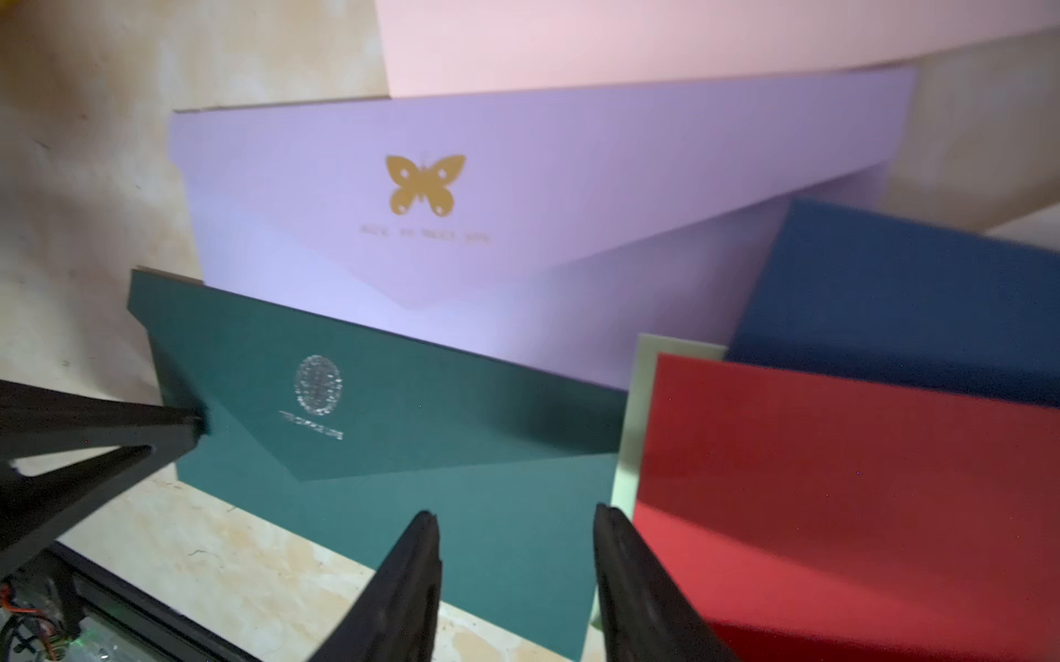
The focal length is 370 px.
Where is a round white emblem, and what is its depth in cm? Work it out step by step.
Position in the image: (318, 380)
Edges: (318, 354), (318, 415)
Size in the image = 415 - 354 = 61 px
Real size ≈ 2.6 cm
Depth = focal length × real size / size in the image = 370 × 2.6 / 61 = 15.8 cm
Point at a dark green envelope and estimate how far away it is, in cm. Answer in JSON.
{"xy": [480, 439], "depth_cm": 13.4}
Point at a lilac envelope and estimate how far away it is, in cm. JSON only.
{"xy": [591, 230], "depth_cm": 10.4}
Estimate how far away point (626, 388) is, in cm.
11.2
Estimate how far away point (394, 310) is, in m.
0.132
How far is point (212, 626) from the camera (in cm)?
23.5
